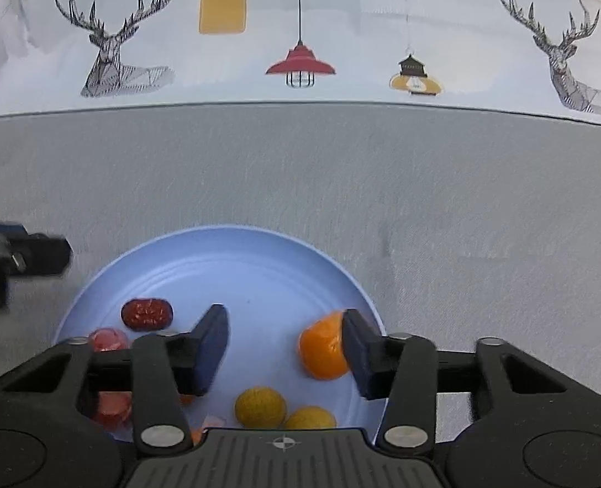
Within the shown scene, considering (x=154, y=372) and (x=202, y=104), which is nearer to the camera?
(x=154, y=372)

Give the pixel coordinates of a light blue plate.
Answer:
[245,258]

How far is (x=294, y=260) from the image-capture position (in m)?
0.273

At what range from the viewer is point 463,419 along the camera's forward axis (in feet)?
0.681

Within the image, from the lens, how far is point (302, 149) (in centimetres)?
37.5

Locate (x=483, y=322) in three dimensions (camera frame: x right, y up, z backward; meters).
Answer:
(0.123, -0.054, -0.258)

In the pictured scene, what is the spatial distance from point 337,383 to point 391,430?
17.4 cm

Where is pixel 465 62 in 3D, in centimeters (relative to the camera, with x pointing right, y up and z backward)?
(21.3, 22.8, -46.3)

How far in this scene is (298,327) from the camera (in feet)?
0.842

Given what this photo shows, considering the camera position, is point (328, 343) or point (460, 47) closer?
point (328, 343)

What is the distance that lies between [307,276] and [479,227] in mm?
150

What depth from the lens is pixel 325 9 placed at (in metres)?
0.457

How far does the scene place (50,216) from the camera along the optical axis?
1.048 feet

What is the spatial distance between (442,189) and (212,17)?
1.163 feet

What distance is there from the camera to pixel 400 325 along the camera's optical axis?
0.849 ft

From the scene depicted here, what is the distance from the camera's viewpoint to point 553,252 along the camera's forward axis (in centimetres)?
29.6

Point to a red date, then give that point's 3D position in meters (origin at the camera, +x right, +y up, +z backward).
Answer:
(146, 312), at (-0.095, -0.044, -0.244)

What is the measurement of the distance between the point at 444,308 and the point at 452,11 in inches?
15.84

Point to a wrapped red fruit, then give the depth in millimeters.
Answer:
(106, 339), 219 millimeters

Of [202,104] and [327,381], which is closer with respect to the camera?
[327,381]
